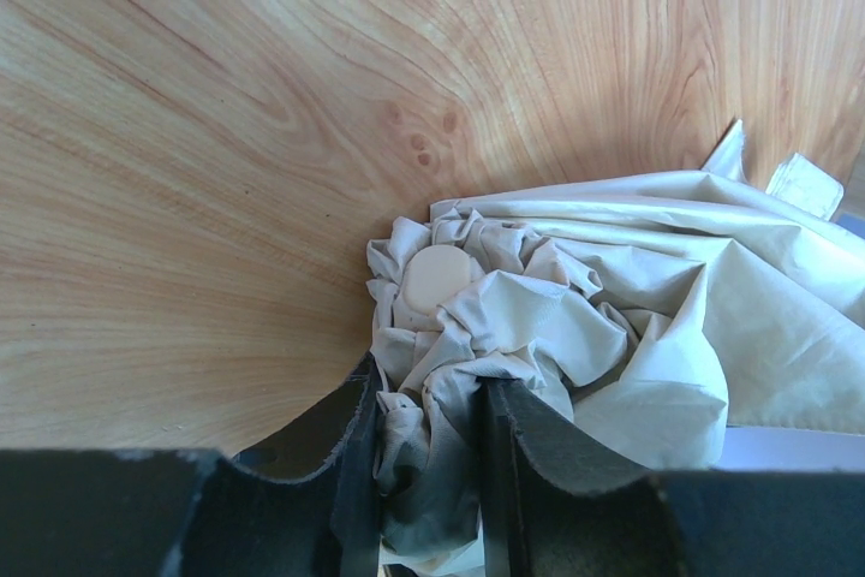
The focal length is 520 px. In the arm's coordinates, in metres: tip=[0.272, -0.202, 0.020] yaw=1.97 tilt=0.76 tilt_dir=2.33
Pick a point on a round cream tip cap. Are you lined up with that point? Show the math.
Round cream tip cap: at (437, 275)
Where the gripper would land if it went straight down: (401, 327)
Gap right in the image ≈ 0.001 m
Gap up in the image ≈ 0.027 m
Image right, in the arm's axes = (cos(yaw), sin(yaw)) = (cos(1.97), sin(1.97)) = (-0.389, 0.921)
Image up, in the arm's axes = (-sin(yaw), cos(yaw)) = (-0.921, -0.389)
Move = gap right · image right + gap up · image up = 0.001 · (-0.389, 0.921) + 0.027 · (-0.921, -0.389) = (-0.025, -0.010) m
Target = tip + move = (0.272, -0.202) + (-0.025, -0.010) = (0.247, -0.212) m
Distance to move = √((-0.025)² + (-0.010)²) = 0.027 m
Lined up (within 0.02 m)? 0.027 ≥ 0.02, so no
